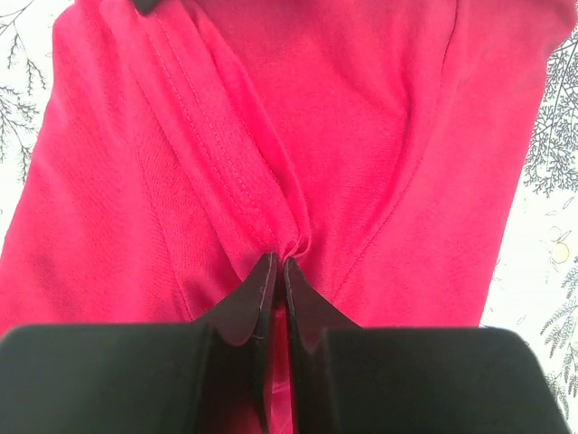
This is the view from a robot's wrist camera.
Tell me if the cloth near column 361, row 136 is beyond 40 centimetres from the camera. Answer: no
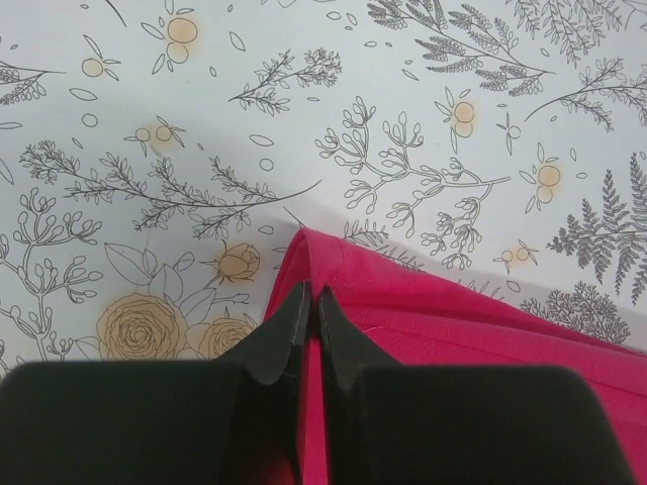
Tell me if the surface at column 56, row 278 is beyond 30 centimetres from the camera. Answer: no
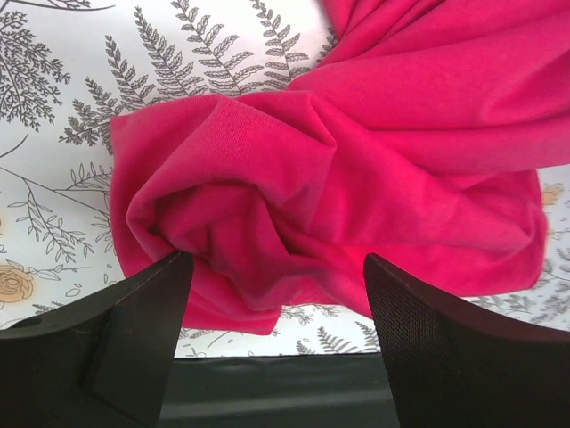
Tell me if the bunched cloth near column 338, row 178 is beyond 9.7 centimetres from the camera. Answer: yes
